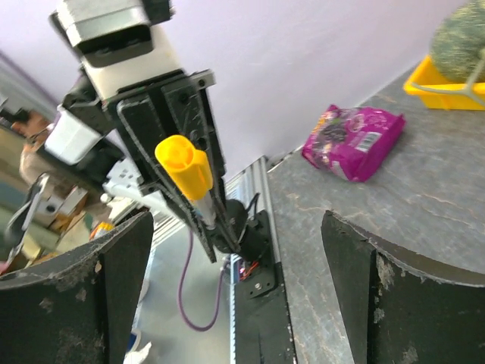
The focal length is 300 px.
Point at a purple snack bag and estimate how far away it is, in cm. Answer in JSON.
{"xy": [352, 139], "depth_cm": 52.3}
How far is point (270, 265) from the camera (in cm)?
55.9
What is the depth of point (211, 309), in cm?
61.3
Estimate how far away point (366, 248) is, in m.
0.100
